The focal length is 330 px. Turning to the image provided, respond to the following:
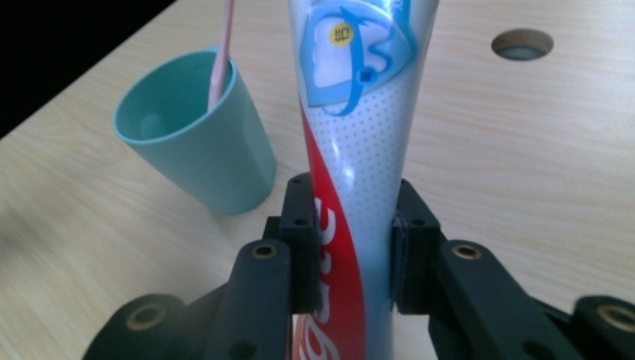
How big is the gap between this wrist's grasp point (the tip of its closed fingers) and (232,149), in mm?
121

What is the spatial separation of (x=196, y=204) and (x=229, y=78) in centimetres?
11.9

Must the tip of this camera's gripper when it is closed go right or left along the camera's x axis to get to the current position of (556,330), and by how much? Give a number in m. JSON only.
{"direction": "right", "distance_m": 0.027}

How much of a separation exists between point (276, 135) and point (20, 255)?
10.37 inches

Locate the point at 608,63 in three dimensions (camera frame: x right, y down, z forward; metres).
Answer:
(0.234, -0.093, 0.260)

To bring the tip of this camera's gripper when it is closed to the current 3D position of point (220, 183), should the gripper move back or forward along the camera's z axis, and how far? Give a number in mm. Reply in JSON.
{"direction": "forward", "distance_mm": 114}

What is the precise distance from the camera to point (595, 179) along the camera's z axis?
210 millimetres

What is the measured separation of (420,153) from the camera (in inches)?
10.06

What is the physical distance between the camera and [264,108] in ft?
1.099

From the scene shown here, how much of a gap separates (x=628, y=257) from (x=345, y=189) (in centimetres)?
19.8

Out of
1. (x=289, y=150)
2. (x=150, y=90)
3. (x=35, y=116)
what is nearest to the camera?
(x=150, y=90)

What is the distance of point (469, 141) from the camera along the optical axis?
0.822 ft

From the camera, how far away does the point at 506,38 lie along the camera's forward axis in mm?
306

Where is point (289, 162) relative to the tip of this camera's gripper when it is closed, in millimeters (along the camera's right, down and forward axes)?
(-33, -21, 172)

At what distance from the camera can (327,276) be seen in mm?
85

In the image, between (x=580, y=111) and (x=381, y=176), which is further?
(x=580, y=111)

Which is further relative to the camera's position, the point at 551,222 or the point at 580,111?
the point at 580,111

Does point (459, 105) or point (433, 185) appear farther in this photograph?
point (459, 105)

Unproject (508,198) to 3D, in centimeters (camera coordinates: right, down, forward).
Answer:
(12.8, 1.3, 21.6)

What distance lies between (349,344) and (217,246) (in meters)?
0.188

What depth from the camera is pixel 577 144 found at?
0.226 meters

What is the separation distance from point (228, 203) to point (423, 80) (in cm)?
20.6

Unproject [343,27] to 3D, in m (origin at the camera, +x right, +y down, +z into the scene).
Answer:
(0.006, -0.032, 0.068)

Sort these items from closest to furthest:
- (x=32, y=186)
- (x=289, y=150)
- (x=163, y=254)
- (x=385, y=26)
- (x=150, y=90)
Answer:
(x=385, y=26) < (x=150, y=90) < (x=163, y=254) < (x=289, y=150) < (x=32, y=186)

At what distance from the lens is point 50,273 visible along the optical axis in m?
0.279

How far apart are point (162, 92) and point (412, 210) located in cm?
22.3

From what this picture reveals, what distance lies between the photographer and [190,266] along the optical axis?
24.8 centimetres
